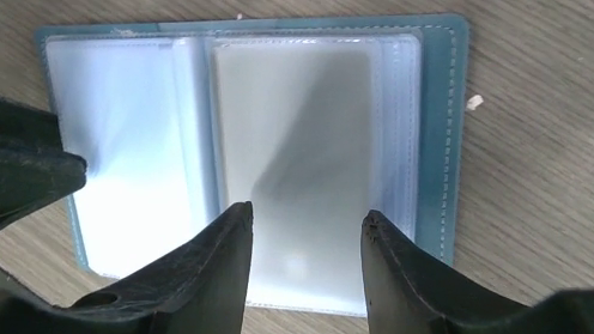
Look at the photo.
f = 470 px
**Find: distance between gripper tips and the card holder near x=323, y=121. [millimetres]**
32 mm

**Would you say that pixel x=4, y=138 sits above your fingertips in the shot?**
yes

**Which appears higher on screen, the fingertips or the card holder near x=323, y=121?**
the card holder near x=323, y=121

